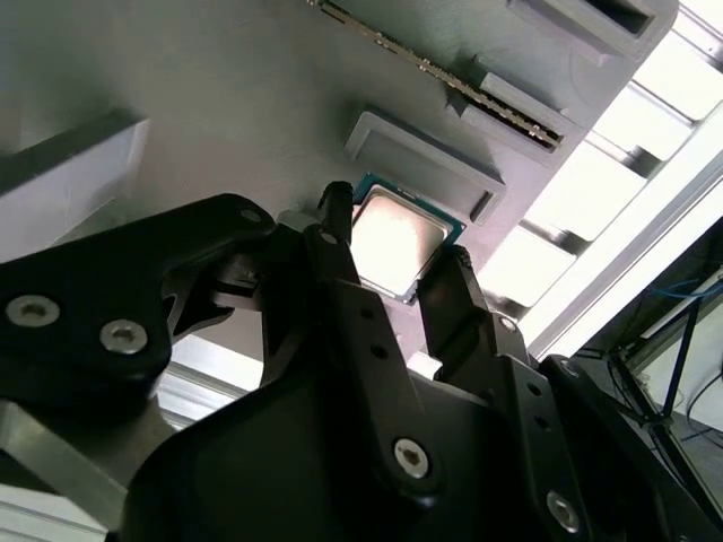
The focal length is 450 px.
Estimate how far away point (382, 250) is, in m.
0.149
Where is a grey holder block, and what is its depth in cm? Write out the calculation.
Position in the image: (400, 153)
Opposite edges: (354, 128), (495, 205)
Span in the image = √((495 − 354)² + (205 − 128)²) = 161 px
True span ≈ 5.7 cm
Depth = focal length × true span / span in the image = 450 × 5.7 / 161 = 15.9 cm
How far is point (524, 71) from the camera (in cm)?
14.7
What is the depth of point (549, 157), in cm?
13.7
